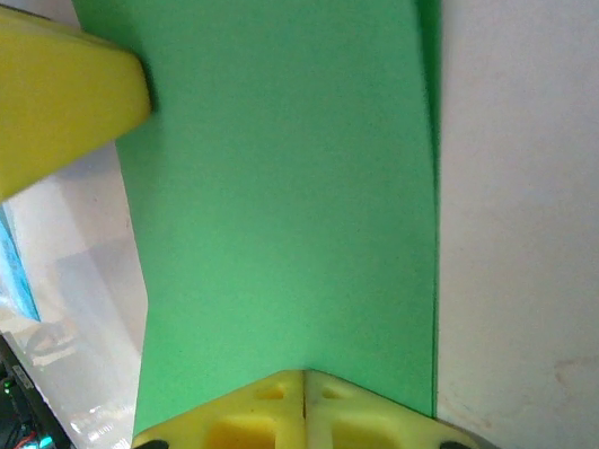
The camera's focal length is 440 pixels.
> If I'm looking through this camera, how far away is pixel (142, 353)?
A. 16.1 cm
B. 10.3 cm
A.
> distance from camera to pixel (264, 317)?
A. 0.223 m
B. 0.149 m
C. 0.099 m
C.
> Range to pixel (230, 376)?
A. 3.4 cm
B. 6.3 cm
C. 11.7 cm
C.
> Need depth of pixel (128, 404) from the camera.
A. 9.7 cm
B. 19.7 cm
B.
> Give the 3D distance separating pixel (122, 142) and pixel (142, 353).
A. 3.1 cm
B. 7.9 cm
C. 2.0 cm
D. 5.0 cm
B.
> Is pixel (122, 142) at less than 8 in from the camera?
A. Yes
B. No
A.
